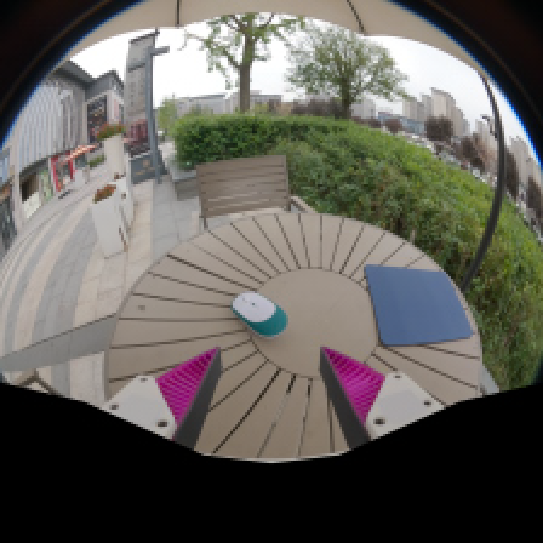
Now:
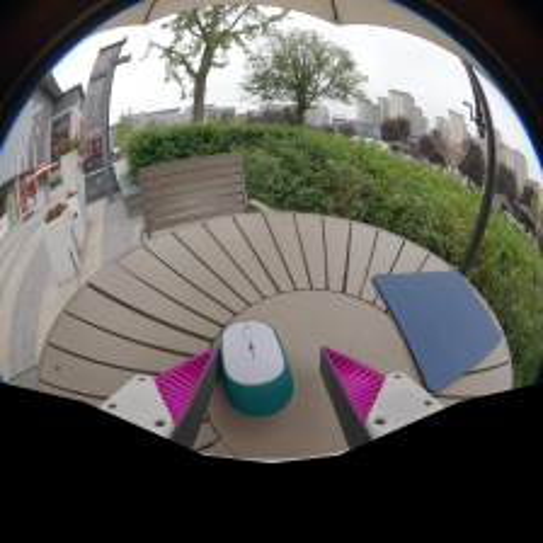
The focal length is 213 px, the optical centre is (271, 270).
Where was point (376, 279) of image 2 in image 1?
[367, 268]
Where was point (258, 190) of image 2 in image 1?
[302, 183]
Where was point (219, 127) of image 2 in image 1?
[266, 119]
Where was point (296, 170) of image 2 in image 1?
[339, 166]
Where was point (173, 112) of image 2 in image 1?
[217, 98]
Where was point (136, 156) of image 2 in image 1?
[185, 143]
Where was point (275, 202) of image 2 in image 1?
[318, 195]
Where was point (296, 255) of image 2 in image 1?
[315, 246]
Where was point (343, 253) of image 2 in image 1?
[349, 247]
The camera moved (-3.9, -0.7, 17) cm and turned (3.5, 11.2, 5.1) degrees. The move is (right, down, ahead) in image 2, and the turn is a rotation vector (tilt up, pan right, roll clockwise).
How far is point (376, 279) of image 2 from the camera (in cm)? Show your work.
Same point in image 1: (367, 268)
Lens distortion: too large to triangulate
Depth by eye ≈ 29.6 cm
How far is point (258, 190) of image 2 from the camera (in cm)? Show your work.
Same point in image 1: (302, 183)
Lens distortion: too large to triangulate
Depth by eye ≈ 219.4 cm
